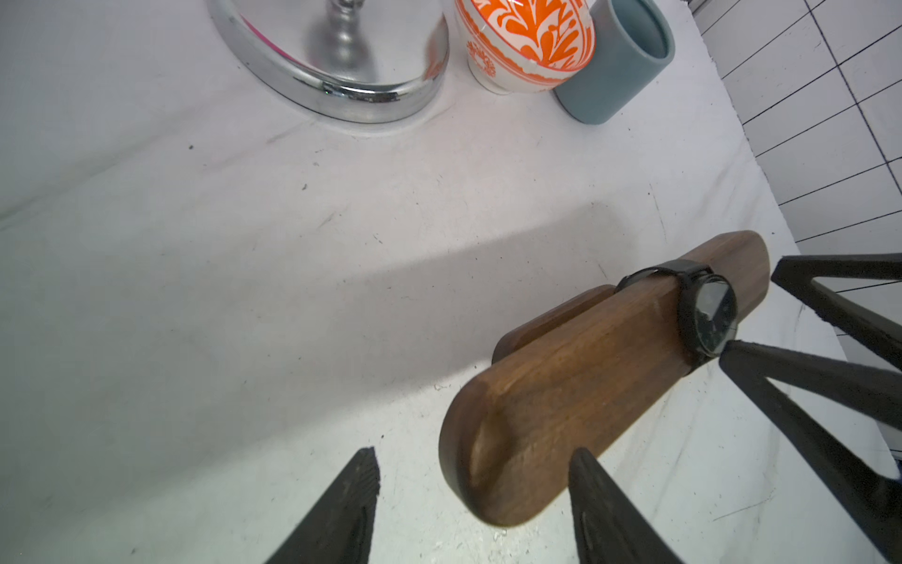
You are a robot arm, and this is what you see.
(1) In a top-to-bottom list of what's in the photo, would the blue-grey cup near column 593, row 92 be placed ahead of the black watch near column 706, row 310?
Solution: Yes.
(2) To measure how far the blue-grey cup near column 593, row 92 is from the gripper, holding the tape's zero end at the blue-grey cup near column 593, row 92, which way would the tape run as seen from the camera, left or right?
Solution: Left.
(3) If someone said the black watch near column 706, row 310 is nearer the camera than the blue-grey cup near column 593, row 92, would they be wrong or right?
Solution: Right.
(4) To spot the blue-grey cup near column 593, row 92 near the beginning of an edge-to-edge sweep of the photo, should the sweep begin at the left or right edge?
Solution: Right.
